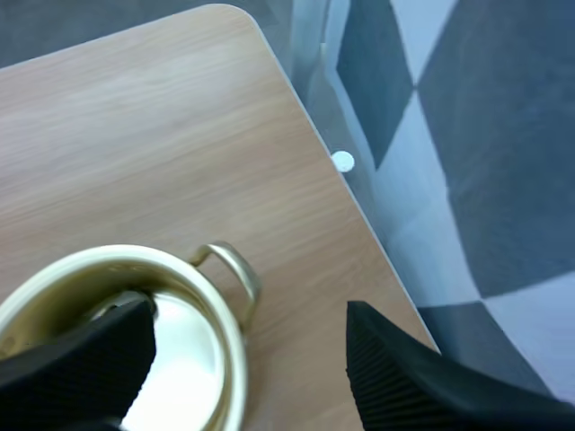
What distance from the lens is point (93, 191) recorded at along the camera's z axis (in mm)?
310

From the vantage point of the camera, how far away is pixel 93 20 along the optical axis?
1249mm

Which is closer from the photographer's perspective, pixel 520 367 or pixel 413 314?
pixel 520 367

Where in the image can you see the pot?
[207,314]

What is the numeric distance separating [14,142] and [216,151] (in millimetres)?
191

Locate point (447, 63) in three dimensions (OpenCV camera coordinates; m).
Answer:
(0.096, -0.094, 0.209)

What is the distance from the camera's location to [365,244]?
0.299m

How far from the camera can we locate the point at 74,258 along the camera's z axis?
0.734ft

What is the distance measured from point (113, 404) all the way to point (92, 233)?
245mm

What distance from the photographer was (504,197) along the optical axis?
0.189 m

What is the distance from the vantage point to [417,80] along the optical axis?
248 millimetres

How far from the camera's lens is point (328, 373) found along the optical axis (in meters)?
0.267

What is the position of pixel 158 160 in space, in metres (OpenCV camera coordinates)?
(-0.121, -0.054, 0.321)

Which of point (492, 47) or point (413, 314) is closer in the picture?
point (492, 47)

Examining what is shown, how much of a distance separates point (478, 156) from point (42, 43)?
152.1 centimetres

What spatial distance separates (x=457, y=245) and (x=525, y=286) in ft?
0.171

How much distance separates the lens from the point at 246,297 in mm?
284

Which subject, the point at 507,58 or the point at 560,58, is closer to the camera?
the point at 560,58
